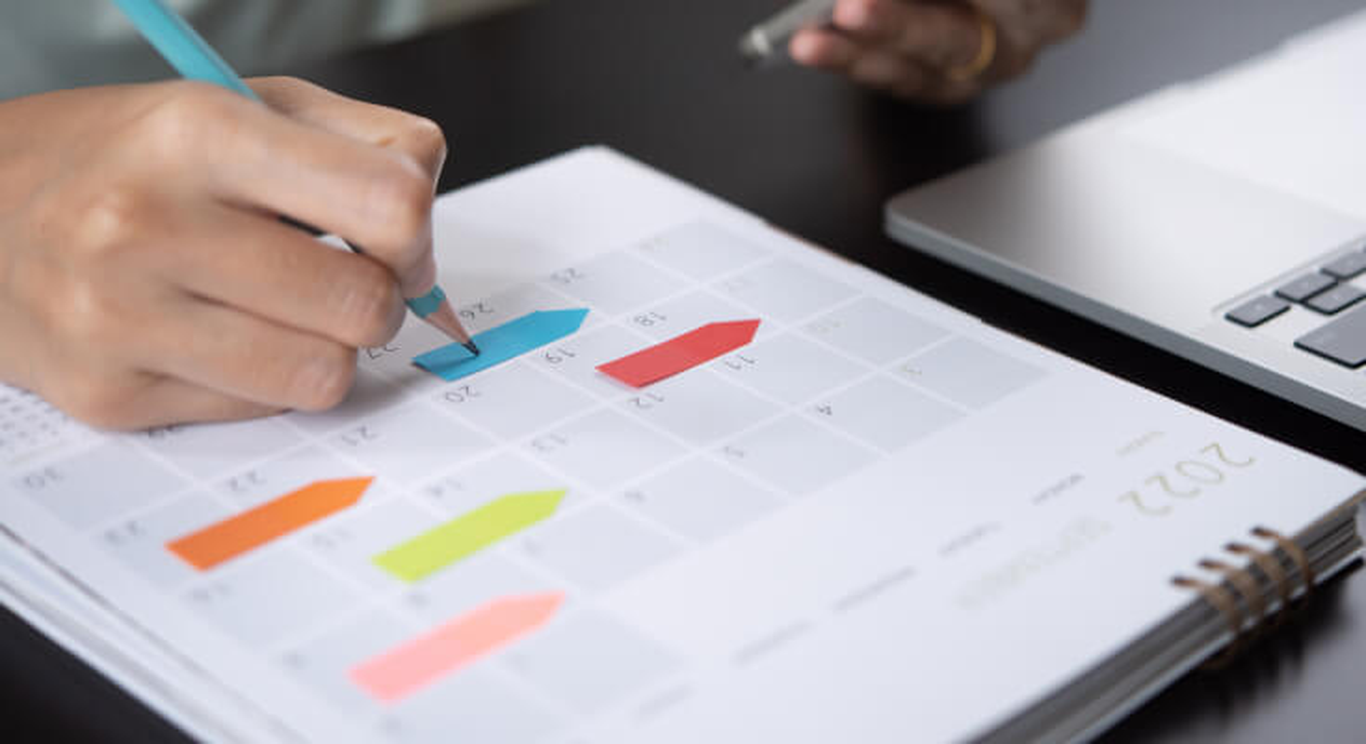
- How far away from the viewer does the green arrow sticky note at 467,534 sit, in centimeters? Return JSON.
- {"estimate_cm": 40.6}
- What's the spatial distance between the green arrow sticky note at 467,534 and the red arrow sticky note at 681,352, in centimeters? Return JSON.
- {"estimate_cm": 8.4}
- How far back from the lens is the blue arrow sticky note at 502,343, in centimeters? Return JSON.
- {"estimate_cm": 47.3}
